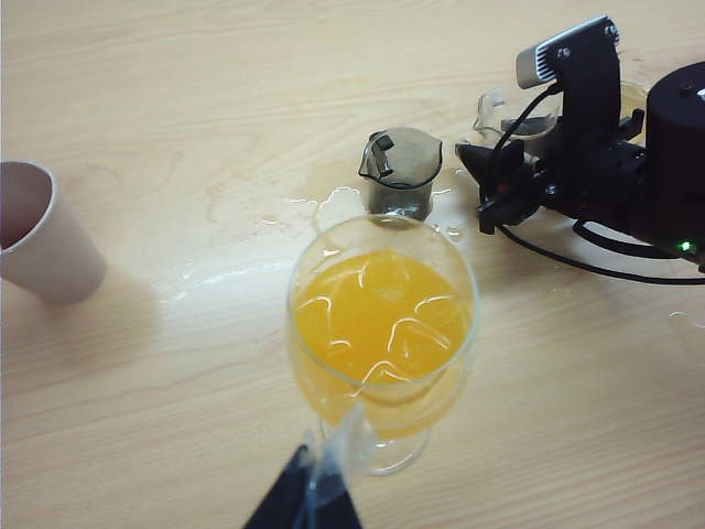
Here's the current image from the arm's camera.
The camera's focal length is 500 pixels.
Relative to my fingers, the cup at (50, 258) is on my left.
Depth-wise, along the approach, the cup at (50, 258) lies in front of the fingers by 8.9 in.
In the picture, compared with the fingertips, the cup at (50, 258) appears higher.
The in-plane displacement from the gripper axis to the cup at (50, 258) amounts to 7.8 in to the left and 3.1 in down.
